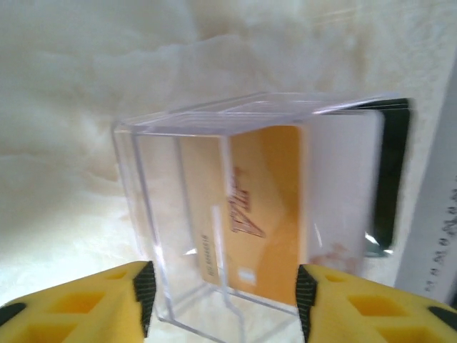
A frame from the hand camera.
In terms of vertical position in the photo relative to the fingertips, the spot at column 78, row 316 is further down.
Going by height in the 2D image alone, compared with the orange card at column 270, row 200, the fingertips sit lower.
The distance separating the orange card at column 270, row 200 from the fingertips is 4 cm.
